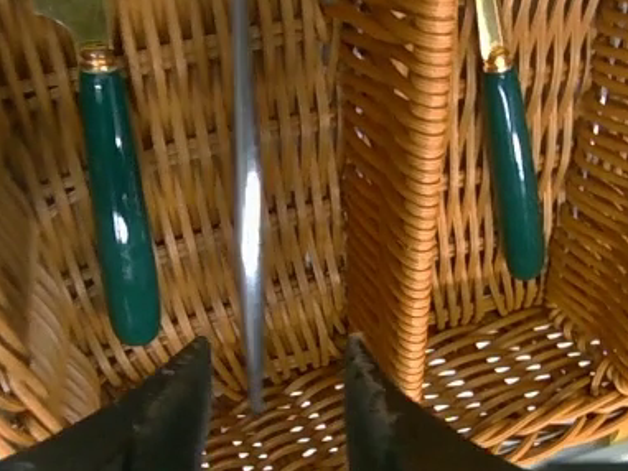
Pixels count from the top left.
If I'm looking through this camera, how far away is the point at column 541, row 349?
24 centimeters
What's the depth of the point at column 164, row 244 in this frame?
19 centimeters
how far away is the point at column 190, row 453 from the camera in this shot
12 centimeters
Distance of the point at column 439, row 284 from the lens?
23 centimeters
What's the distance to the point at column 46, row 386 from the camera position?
14 centimeters
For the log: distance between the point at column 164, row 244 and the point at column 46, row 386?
6 centimeters
